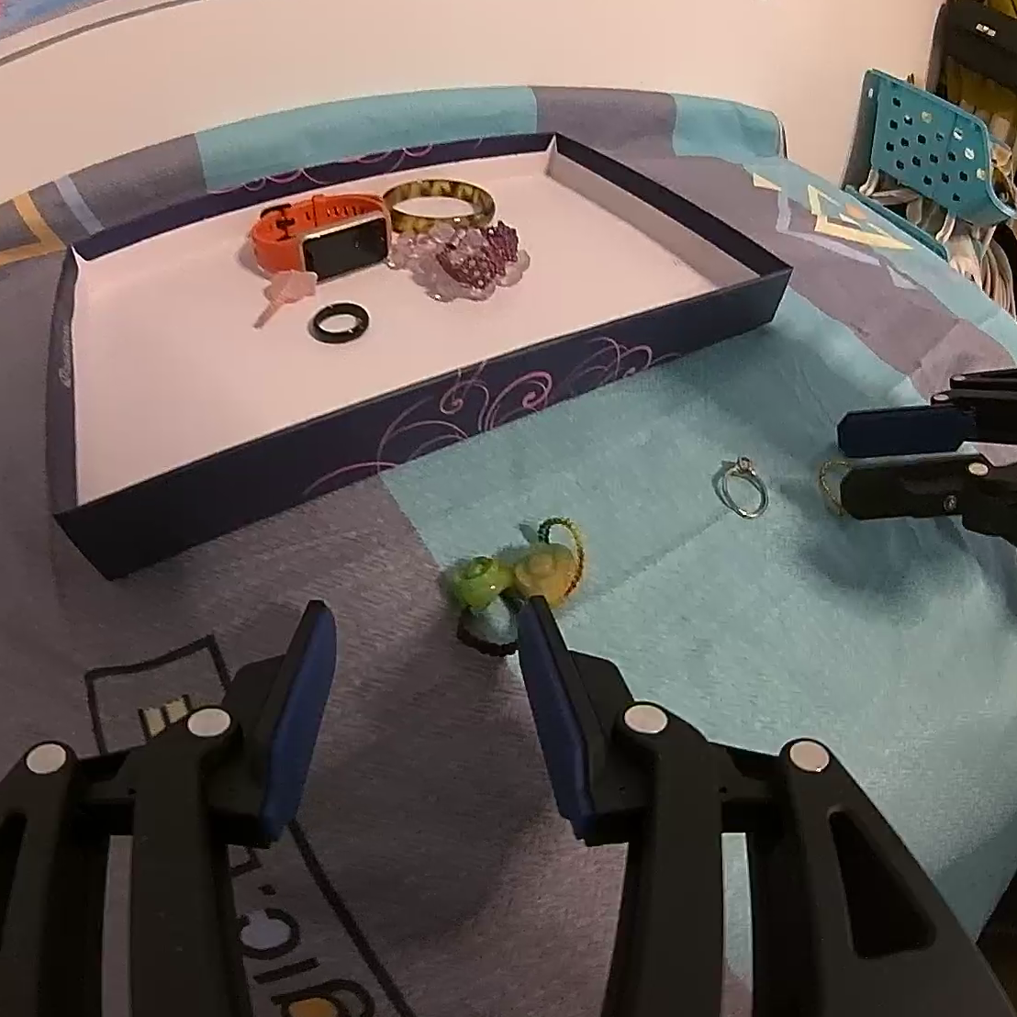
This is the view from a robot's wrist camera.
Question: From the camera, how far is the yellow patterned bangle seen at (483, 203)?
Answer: 0.29 metres.

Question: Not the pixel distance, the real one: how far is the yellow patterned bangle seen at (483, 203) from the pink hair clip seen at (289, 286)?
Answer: 0.13 metres.

